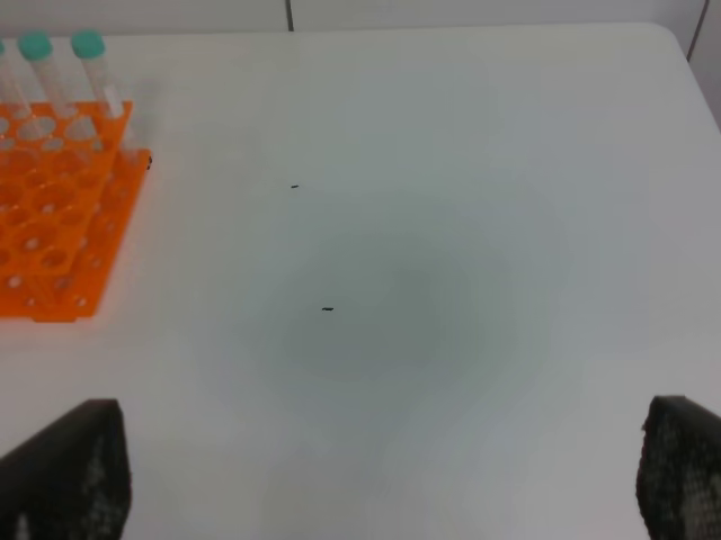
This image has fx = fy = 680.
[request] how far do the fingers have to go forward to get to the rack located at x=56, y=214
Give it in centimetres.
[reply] 33.5 cm
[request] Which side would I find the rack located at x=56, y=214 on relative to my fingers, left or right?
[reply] Left
